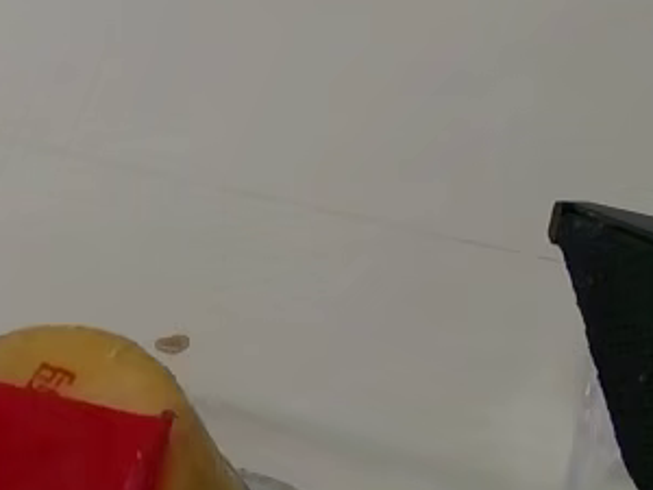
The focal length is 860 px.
how far pixel [138, 258] from pixel [201, 207]
Answer in millimetres. Format: JSON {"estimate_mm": 36}
How much distance separates the camera from pixel [201, 207]? Answer in millimetres. Format: JSON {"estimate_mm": 364}
Find the distance between pixel [46, 380] and the camera. Answer in millimetres. Format: JSON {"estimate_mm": 68}
Depth estimate for pixel [22, 136], please. Answer in millimetres. Format: JSON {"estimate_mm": 404}
What's the as-the-crow-flies distance from pixel [70, 129] to pixel [384, 288]? Answer in millimetres. Format: JSON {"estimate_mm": 176}
Pixel [138, 258] further away than pixel [70, 129]? Format: JSON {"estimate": false}
